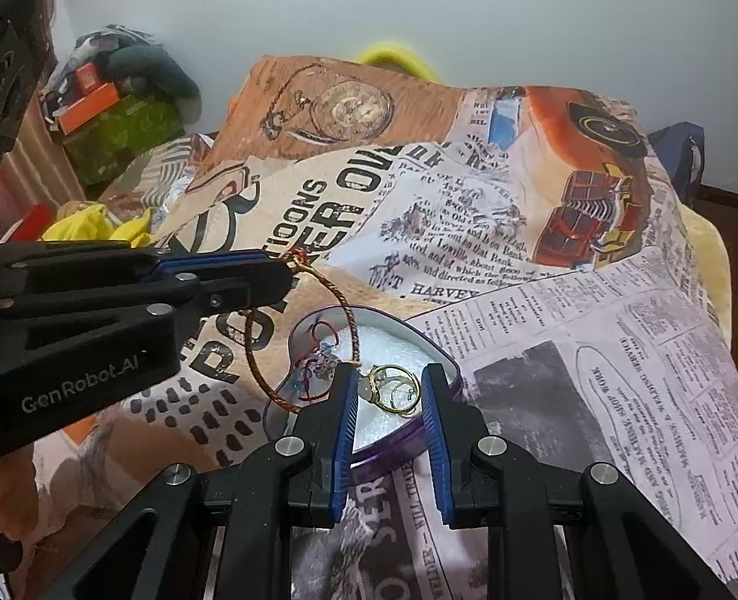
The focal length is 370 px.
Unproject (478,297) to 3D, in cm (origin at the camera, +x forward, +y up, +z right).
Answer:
(24.7, 0.2, 7.5)

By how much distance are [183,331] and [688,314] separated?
327 millimetres

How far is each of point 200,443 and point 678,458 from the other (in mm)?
271

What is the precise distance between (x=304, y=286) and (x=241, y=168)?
1.070ft

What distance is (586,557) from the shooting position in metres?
0.051

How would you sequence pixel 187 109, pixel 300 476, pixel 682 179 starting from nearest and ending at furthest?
pixel 300 476 → pixel 682 179 → pixel 187 109

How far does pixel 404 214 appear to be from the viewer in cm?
28.9

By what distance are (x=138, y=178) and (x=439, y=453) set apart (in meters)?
1.195

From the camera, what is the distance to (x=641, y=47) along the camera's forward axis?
803mm

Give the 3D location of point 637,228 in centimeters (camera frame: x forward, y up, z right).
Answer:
(29.3, 6.8, 26.6)

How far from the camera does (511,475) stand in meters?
0.067

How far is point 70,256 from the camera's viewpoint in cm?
10.7

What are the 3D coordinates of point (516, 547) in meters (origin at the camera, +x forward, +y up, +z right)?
(0.049, -0.042, 0.024)

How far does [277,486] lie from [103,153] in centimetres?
170.6

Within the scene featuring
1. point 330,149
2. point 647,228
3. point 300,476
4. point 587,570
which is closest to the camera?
point 587,570

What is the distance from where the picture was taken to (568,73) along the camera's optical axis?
0.993m

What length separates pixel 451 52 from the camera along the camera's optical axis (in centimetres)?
107.1

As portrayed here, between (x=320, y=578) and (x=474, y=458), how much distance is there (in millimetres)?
122

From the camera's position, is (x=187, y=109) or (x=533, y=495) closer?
(x=533, y=495)

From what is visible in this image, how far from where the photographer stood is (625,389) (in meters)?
0.175

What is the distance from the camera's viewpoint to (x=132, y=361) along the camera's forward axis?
2.94 inches

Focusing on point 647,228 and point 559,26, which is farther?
point 559,26

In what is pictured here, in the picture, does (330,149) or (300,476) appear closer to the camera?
(300,476)
